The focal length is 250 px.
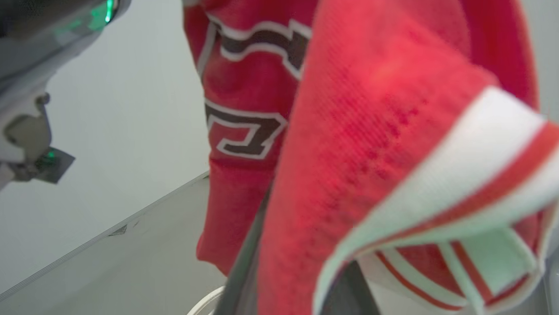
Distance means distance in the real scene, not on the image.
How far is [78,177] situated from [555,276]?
1.06 m

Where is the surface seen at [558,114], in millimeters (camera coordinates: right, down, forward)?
(508, -77, 414)

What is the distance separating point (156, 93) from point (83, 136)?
0.18 m

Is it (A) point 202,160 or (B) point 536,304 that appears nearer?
(B) point 536,304

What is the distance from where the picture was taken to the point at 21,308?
58.3 centimetres

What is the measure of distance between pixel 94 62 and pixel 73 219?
0.36 meters

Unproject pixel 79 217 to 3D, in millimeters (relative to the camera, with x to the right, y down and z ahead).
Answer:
(-470, 142, 591)

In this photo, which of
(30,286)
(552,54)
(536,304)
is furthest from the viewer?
(30,286)

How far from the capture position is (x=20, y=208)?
499 millimetres

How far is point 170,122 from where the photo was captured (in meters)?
0.69

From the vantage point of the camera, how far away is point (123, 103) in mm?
582

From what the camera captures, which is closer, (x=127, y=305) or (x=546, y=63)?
(x=546, y=63)

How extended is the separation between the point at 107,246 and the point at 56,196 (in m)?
0.24

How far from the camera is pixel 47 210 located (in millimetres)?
537

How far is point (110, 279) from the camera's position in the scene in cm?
63.8

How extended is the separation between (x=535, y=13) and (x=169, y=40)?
2.420 feet

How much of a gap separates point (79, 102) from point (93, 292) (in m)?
0.45

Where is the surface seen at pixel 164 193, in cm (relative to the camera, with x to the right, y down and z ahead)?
(-34.2, 10.9, 75.6)

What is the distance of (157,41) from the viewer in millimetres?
590

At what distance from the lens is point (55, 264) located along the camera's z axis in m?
0.58

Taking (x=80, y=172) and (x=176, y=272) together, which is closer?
(x=80, y=172)

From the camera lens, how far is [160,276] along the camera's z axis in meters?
0.64

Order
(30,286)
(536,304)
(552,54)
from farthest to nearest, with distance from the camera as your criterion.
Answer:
1. (30,286)
2. (536,304)
3. (552,54)
